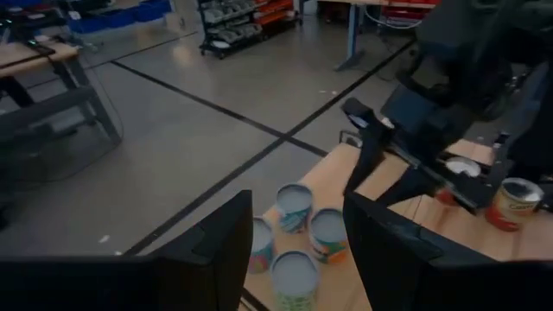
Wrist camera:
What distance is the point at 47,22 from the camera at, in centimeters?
250.1
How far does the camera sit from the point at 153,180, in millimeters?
2142
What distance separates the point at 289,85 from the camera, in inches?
129.1
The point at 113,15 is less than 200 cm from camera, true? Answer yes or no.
no
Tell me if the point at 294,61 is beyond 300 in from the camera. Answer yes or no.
no
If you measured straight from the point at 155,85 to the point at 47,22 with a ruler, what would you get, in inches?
46.8
